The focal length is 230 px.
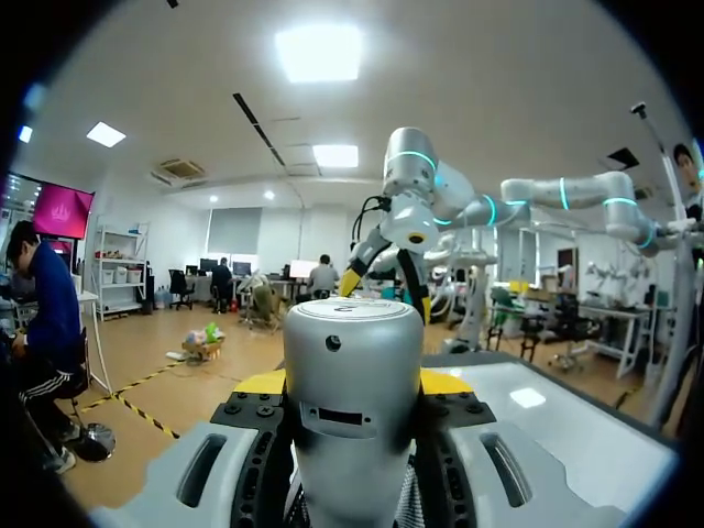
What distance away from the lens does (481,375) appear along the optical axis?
1.498ft

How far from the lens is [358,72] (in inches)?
54.43

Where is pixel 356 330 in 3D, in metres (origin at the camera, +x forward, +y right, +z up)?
(0.067, 0.000, -0.017)

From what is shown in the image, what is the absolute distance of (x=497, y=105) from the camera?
148.0 cm

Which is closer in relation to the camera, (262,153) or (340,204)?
(262,153)

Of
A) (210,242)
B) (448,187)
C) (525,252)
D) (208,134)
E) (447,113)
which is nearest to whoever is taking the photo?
(448,187)

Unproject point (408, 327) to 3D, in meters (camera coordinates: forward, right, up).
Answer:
(0.073, 0.017, -0.018)

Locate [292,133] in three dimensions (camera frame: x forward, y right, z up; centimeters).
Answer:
(240.4, -80.3, 169.5)

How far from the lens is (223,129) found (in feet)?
6.83

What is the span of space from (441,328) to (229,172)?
4.92 meters

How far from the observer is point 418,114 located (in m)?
1.95

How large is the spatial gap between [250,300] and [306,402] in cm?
400.2

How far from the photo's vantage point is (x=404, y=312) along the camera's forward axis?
0.08 meters

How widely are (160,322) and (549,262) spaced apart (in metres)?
7.63

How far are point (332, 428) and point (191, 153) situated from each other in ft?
12.71

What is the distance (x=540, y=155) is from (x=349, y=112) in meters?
2.45

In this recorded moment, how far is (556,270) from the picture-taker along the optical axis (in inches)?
142.00

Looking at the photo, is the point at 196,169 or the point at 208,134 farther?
the point at 196,169

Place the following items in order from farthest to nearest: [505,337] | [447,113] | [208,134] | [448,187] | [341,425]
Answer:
[505,337] > [208,134] > [447,113] > [448,187] > [341,425]

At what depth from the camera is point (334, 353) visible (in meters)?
0.07

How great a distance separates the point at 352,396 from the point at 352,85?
7.506ft

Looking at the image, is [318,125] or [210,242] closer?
[318,125]

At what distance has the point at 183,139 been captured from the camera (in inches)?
80.54
